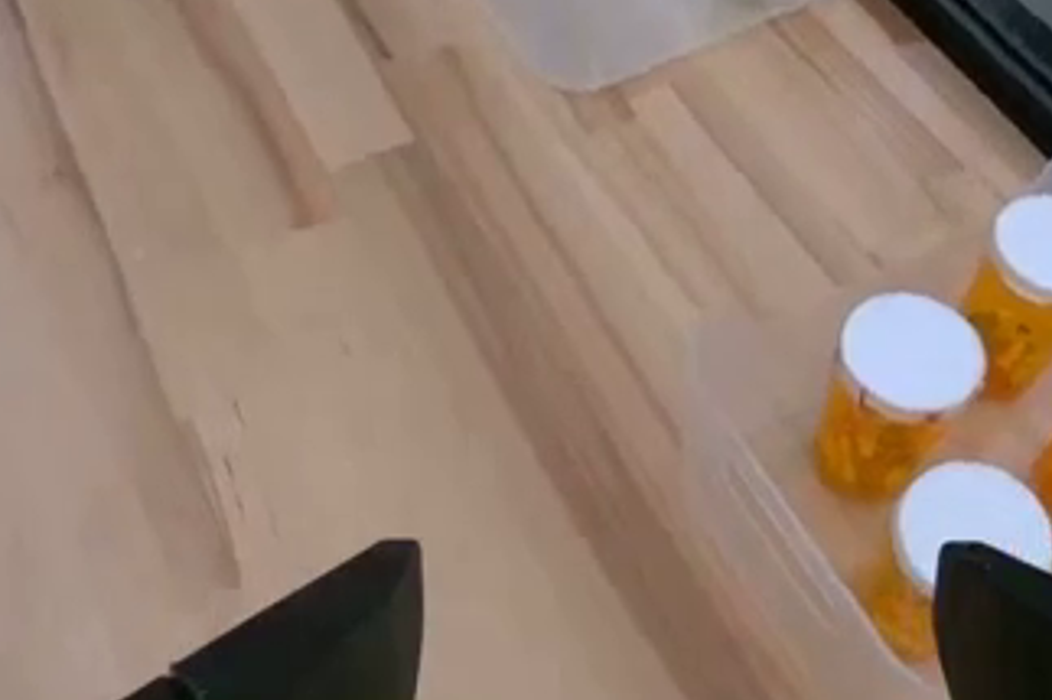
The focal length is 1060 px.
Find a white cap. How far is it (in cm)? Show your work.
Pixel: (907, 343)
Opposite edges: (841, 354), (985, 354)
Size in pixels = 985 - 841 = 144 px
Physical size: about 4.5 cm
Distance = focal length * physical size / size in pixels = 1060 * 4.5 / 144 = 33.1 cm
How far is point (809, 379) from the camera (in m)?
0.413
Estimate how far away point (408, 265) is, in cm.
43.2
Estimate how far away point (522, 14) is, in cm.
47.6
